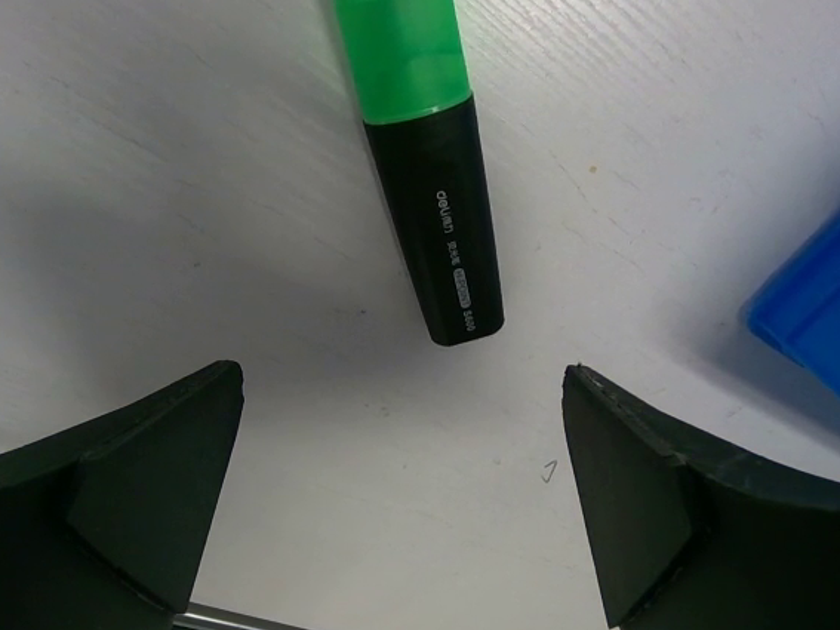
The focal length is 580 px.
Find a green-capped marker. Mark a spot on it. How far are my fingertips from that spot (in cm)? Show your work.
Where the fingertips would meet: pixel (398, 376), depth ~ 14.9 cm
Green-capped marker: pixel (418, 157), depth ~ 14.2 cm
Ahead = object depth - fingertip depth = 14.2 - 14.9 = -0.7 cm
Right of the fingertips ~ 0.5 cm
Down from the fingertips ~ -5.4 cm
Distance = sqrt(ahead**2 + right**2 + down**2) = sqrt((-0.7)**2 + 0.5**2 + (-5.4)**2) = 5.5 cm
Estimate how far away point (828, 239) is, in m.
0.188
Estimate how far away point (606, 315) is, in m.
0.197
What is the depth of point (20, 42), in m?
0.129
